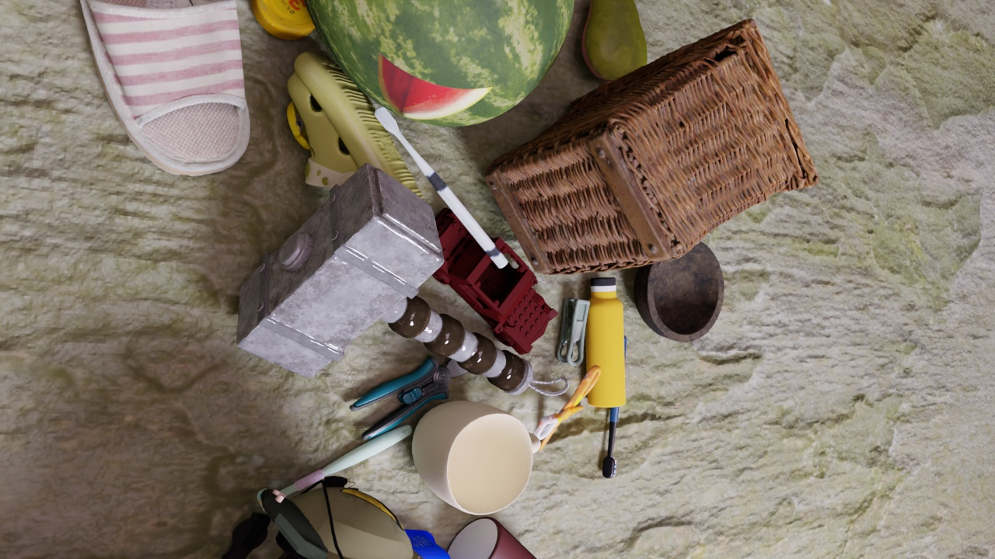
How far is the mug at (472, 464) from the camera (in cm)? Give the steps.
Edge pixels: (412, 457), (533, 457)
Real span across the view ≈ 11.8 cm
Apparent span = 533 - 412 = 121 px
Focal length ≈ 710 px
Depth = focal length × real span / apparent span = 710 × 11.8 / 121 = 69.2 cm
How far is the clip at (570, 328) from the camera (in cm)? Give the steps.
Edge pixels: (577, 298), (568, 364)
Real span across the view ≈ 7.4 cm
Apparent span = √((577 - 568)² + (364 - 298)²) = 67 px
Depth = focal length × real span / apparent span = 710 × 7.4 / 67 = 78.4 cm
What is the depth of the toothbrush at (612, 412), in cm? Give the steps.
Edge pixels: (623, 337), (610, 478)
Real span across the view ≈ 16.6 cm
Apparent span = √((623 - 610)² + (478 - 337)²) = 142 px
Depth = focal length × real span / apparent span = 710 × 16.6 / 142 = 83.0 cm
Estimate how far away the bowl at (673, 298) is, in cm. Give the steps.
Edge pixels: (697, 244), (696, 339)
Real span across the view ≈ 11.4 cm
Apparent span = √((697 - 696)² + (339 - 244)²) = 95 px
Depth = focal length × real span / apparent span = 710 × 11.4 / 95 = 85.2 cm
